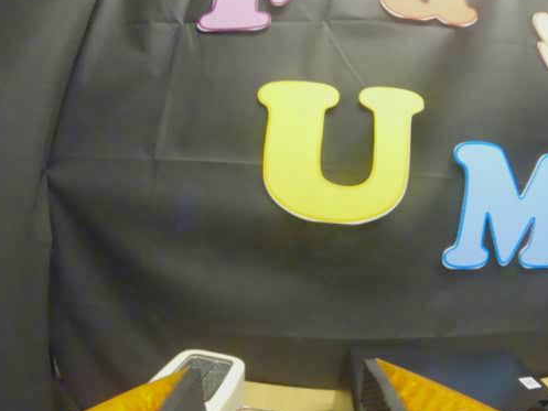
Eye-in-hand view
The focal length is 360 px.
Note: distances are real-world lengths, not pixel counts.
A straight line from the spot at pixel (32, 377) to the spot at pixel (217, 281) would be 56 cm long.
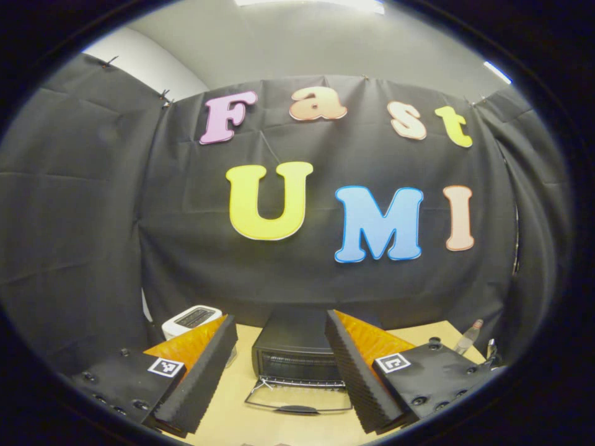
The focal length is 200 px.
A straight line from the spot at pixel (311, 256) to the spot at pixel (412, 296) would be 48 cm long.
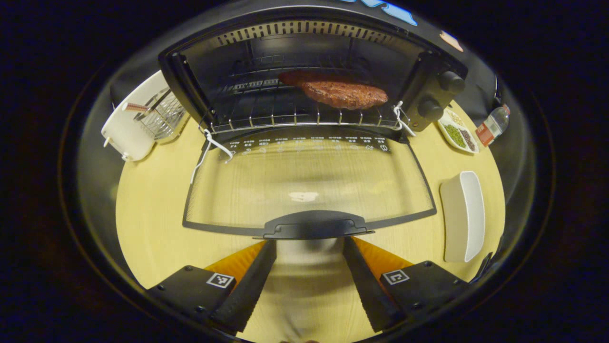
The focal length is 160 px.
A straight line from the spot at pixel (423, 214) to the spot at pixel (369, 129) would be 16 cm long.
